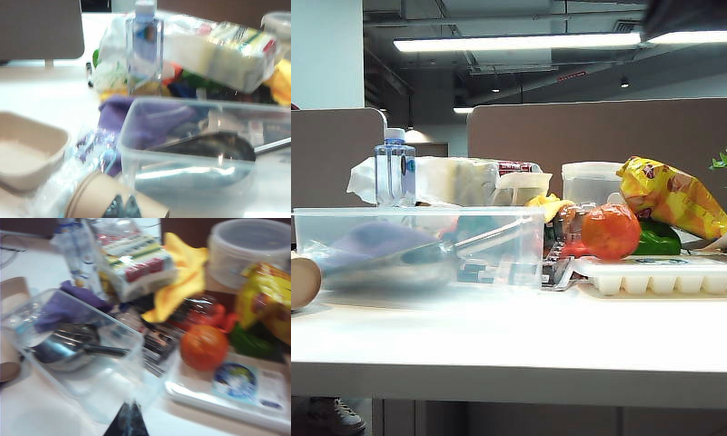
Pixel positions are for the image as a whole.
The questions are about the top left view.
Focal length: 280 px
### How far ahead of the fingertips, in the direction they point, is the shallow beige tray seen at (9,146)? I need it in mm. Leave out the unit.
303

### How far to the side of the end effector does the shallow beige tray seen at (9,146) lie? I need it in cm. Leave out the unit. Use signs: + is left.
23.4

